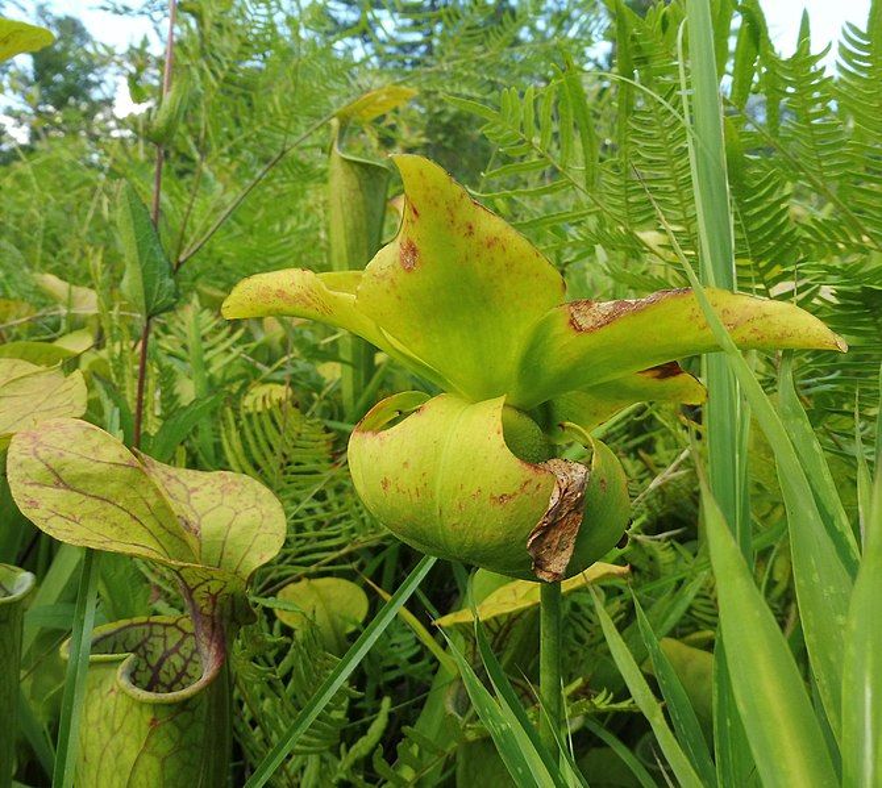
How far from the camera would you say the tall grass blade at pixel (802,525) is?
Approx. 19.0cm.
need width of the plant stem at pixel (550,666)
Approx. 0.3cm.
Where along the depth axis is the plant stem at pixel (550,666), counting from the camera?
Approx. 19.9cm.
